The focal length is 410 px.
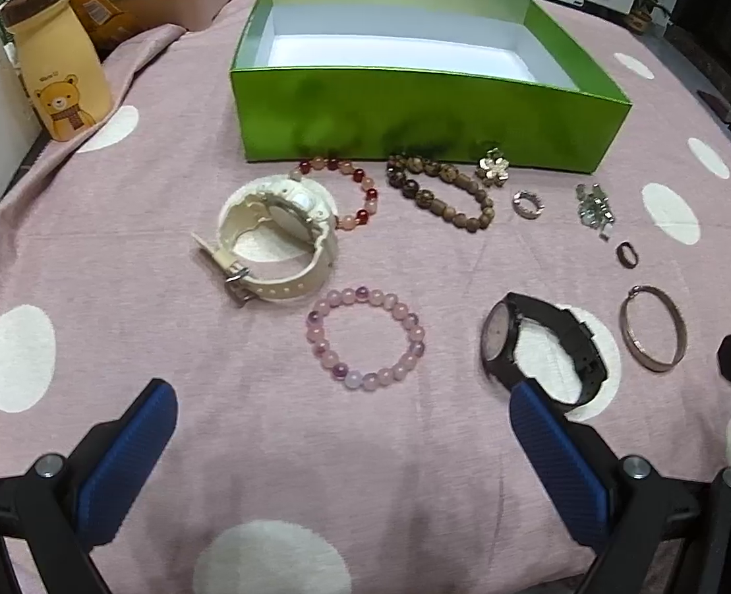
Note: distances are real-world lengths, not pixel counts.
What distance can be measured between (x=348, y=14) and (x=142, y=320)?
0.348 metres

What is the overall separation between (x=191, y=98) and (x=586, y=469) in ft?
1.190

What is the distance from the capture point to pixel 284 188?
0.197 metres

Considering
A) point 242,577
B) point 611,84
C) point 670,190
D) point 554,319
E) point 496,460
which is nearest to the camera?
point 242,577

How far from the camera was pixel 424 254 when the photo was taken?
23.5 centimetres

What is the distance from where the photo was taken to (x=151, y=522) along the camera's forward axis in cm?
14.9

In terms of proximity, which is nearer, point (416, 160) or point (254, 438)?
point (254, 438)

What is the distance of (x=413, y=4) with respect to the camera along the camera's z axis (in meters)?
0.331

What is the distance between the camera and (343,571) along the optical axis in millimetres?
150

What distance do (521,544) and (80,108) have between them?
42.8cm

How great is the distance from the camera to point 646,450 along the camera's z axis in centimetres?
18.3

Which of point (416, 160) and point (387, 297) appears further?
point (416, 160)

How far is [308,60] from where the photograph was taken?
0.330m

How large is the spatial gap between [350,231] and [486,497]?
0.166 metres

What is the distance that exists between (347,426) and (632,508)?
141mm

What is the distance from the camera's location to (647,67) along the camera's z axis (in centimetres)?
45.0

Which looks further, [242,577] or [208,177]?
[208,177]

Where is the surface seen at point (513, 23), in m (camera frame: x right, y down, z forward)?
(0.169, -0.294, 0.348)

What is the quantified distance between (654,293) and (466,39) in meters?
0.323

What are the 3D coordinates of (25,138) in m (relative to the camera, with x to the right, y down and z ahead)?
(-0.309, -0.138, 0.250)

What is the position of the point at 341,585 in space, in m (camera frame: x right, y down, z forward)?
(-0.009, 0.129, 0.147)

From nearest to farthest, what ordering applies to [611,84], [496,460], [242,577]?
[242,577] < [496,460] < [611,84]

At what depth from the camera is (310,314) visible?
20.7cm
